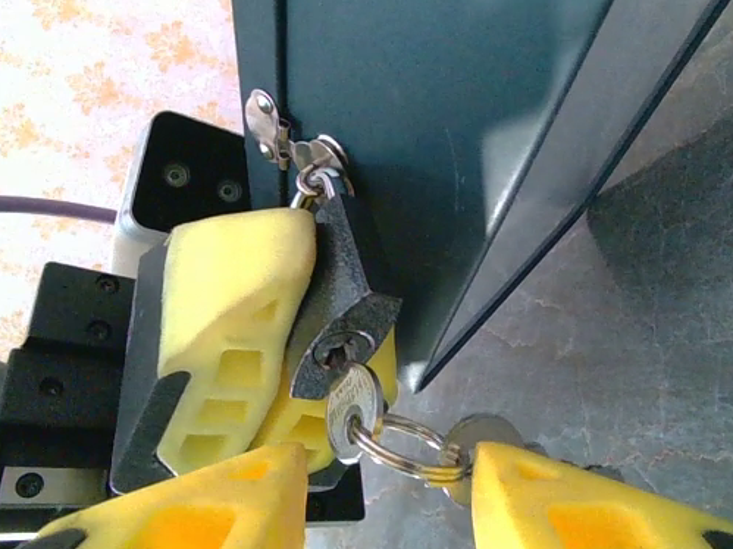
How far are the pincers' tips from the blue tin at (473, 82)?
0.063 m.
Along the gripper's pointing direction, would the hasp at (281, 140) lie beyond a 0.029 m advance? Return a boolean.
True
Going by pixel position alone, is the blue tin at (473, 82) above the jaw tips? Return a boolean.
True.
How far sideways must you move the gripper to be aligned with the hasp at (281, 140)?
0.027 m left.
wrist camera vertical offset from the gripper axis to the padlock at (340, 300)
0.019 m up.
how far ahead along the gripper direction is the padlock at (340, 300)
0.021 m.
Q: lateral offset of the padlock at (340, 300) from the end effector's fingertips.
0.009 m left.
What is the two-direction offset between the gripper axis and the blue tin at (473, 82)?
0.013 m right; 0.057 m up.
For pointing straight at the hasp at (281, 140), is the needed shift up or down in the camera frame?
Up.
